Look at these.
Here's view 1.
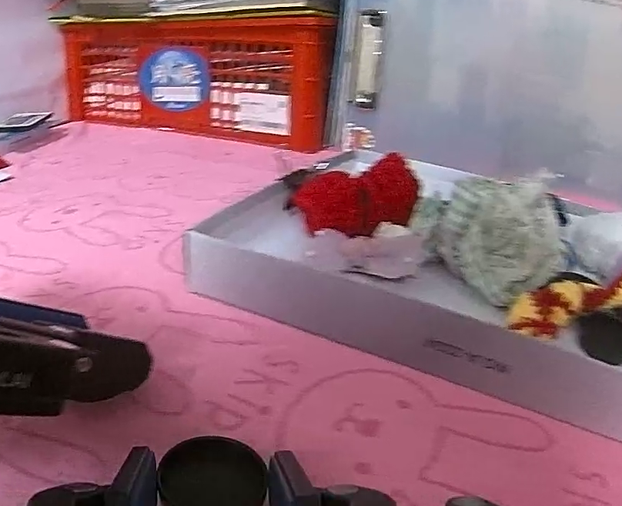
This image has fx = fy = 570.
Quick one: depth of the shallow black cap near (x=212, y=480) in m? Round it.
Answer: Roughly 0.14 meters.
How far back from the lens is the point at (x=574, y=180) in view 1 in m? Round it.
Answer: Roughly 0.49 meters.
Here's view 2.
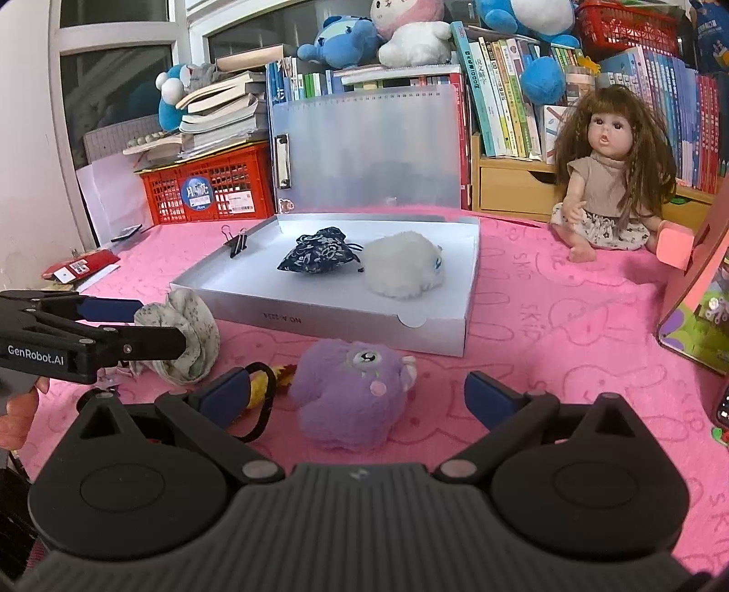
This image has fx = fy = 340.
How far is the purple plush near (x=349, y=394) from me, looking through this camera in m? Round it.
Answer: Roughly 0.17 meters.
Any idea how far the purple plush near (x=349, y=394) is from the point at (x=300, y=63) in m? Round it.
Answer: Roughly 0.56 meters.
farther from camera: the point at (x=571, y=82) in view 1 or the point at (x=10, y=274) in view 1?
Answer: The point at (x=571, y=82) in view 1.
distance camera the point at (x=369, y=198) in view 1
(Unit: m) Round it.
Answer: Roughly 0.36 meters.
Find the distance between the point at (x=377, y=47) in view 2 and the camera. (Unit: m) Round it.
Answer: Roughly 0.54 meters.
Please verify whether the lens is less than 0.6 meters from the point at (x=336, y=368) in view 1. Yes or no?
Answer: Yes.
